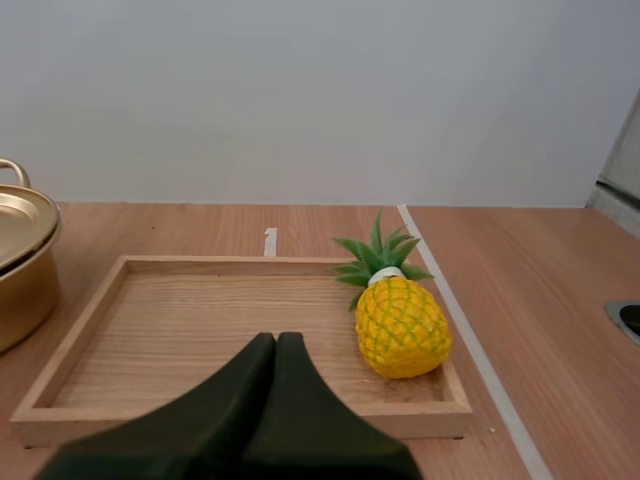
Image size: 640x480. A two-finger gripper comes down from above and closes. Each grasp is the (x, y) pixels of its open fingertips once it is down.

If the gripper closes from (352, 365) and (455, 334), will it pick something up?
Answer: Yes

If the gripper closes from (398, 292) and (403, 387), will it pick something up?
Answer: No

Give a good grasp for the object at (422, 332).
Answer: [[339, 317], [466, 351]]

